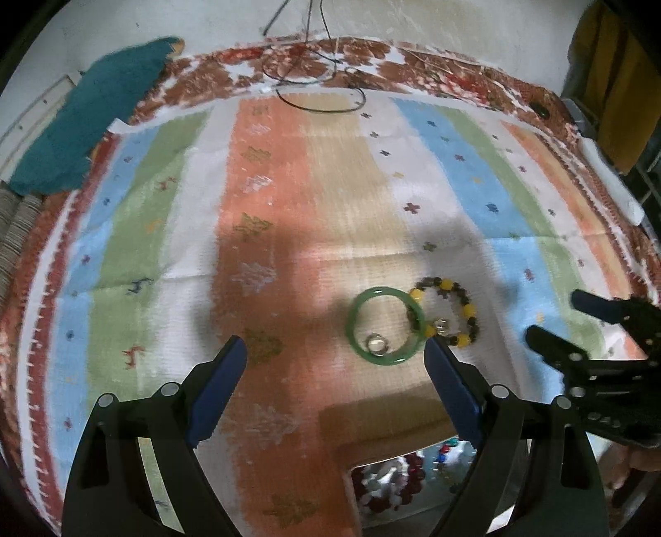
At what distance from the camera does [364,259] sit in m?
0.257

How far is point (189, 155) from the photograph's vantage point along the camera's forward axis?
12.59 inches

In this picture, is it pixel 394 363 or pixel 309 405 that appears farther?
pixel 394 363

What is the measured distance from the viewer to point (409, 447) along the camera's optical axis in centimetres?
13.0

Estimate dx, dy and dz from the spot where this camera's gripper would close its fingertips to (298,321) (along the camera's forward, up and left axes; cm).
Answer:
(9.0, -0.8, 3.2)

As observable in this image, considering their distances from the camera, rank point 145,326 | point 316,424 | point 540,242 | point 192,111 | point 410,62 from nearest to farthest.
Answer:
1. point 316,424
2. point 145,326
3. point 540,242
4. point 192,111
5. point 410,62

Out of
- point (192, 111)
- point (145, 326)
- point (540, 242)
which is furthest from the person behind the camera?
point (192, 111)

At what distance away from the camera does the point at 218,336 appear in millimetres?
204

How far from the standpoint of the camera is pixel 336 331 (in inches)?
8.67

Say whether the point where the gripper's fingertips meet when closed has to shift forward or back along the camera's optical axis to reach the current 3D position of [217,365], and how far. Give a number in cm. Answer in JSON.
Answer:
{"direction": "back", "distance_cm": 4.4}

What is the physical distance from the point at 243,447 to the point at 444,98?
77.3cm

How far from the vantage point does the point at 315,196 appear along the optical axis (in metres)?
0.292

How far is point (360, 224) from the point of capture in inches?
10.92

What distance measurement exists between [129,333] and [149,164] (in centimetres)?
29.0

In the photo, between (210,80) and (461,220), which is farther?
(210,80)

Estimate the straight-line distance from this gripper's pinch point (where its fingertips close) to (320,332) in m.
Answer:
0.090

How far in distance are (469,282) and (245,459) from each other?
0.278m

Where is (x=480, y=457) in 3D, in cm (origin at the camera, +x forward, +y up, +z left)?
(4.4, -4.8, -3.8)

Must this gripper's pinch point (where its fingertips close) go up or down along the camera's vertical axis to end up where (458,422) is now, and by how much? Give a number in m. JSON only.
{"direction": "down", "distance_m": 0.019}

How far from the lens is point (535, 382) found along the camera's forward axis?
197mm

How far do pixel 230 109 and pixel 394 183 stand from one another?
351 millimetres

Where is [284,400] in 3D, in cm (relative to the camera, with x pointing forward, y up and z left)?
(18.4, -10.4, 4.1)

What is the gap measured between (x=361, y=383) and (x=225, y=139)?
1.271 ft

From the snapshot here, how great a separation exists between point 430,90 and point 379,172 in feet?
1.455

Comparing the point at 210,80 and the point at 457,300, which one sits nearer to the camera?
the point at 457,300

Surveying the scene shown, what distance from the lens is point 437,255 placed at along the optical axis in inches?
10.44

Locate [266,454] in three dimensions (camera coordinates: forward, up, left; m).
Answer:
(0.158, -0.144, 0.054)
